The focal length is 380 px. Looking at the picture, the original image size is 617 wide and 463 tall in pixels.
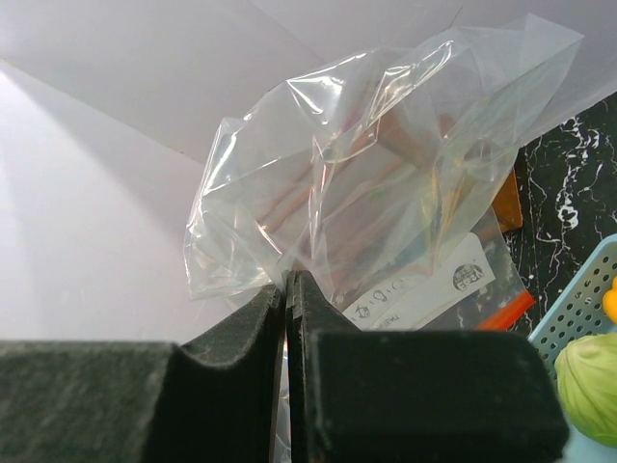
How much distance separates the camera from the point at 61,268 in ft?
2.313

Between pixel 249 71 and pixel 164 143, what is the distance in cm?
33.4

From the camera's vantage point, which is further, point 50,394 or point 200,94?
point 200,94

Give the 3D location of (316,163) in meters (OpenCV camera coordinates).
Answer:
(0.003, -0.030, 0.157)

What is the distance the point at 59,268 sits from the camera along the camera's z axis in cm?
70.3

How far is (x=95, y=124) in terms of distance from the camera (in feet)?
2.698

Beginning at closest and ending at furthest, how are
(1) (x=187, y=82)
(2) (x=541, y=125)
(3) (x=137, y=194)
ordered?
(2) (x=541, y=125) → (1) (x=187, y=82) → (3) (x=137, y=194)

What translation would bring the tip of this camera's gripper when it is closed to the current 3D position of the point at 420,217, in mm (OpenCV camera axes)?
(60, -25, 27)

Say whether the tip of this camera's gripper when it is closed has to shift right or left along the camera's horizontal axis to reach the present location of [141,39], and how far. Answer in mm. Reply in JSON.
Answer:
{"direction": "left", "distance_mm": 296}

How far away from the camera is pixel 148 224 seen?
2.675 ft

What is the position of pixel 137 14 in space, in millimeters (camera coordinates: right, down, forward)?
(-293, -375, 639)

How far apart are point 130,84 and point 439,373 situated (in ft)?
2.954

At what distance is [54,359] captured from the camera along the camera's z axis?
32 mm

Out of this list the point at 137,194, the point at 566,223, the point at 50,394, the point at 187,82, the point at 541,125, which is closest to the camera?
the point at 50,394

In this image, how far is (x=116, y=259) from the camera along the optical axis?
75.8 cm

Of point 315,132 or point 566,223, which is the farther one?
point 566,223

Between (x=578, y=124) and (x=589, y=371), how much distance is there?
1.328 ft

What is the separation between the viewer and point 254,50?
0.657 metres

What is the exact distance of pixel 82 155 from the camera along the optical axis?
78.5cm

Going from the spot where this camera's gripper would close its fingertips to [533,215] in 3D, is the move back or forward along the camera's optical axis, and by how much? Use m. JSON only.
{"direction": "forward", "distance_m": 0.423}

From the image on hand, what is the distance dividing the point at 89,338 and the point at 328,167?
712 millimetres

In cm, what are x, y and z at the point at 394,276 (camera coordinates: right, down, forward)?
(4.1, 2.0, 18.4)

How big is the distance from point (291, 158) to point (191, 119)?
74.9 cm

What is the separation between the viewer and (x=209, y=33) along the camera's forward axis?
0.645m

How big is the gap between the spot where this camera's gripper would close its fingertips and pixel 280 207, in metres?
0.031

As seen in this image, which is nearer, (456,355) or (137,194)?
(456,355)

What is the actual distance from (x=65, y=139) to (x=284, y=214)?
0.814 m
